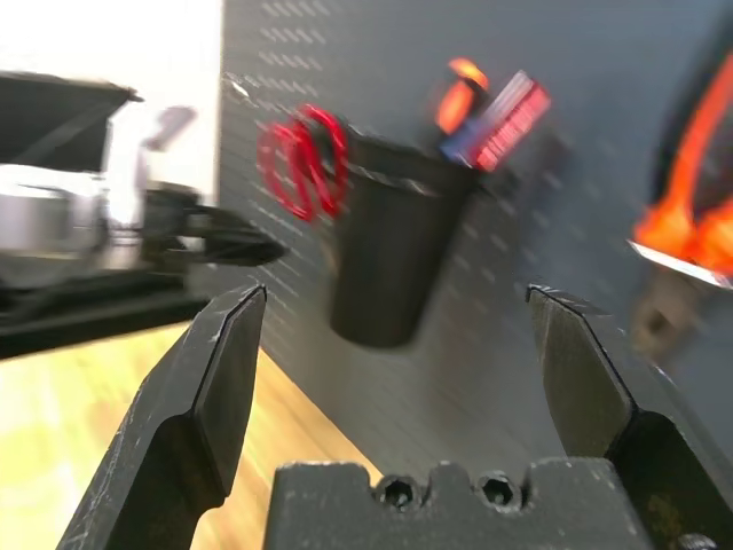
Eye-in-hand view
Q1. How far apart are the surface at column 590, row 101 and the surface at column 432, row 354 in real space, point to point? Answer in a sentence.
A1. The distance of the surface at column 590, row 101 from the surface at column 432, row 354 is about 20.9 centimetres.

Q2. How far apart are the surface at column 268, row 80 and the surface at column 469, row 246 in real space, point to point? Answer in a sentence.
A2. The distance of the surface at column 268, row 80 from the surface at column 469, row 246 is about 33.3 centimetres.

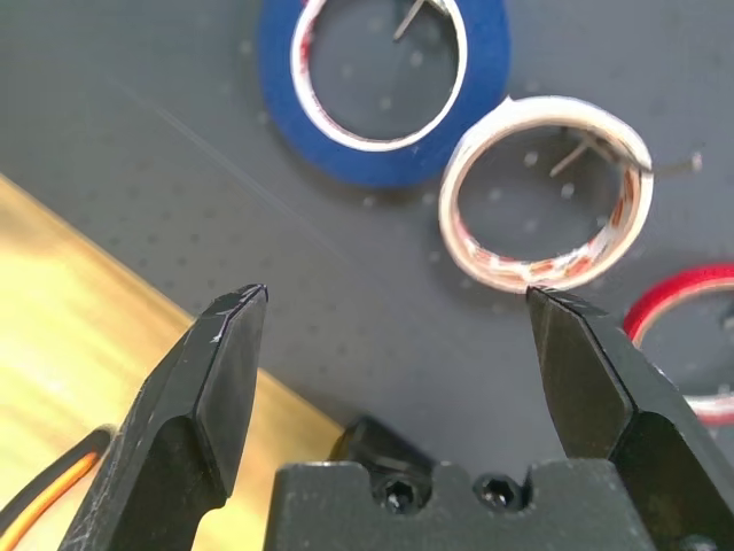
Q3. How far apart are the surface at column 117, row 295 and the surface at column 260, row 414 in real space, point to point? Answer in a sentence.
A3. The distance of the surface at column 117, row 295 from the surface at column 260, row 414 is about 12.7 centimetres.

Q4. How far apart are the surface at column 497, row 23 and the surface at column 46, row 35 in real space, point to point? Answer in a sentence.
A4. The distance of the surface at column 497, row 23 from the surface at column 46, row 35 is about 25.4 centimetres.

